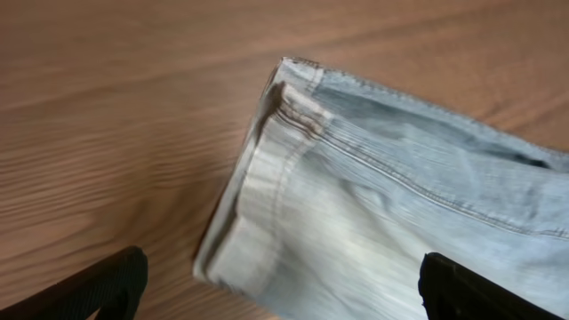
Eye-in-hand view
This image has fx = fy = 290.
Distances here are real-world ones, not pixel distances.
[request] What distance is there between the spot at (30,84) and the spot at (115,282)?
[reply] 213 mm
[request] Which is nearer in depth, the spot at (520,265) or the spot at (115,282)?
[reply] The spot at (115,282)
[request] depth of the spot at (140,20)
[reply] 223 mm
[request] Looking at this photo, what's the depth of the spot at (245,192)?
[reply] 233 mm
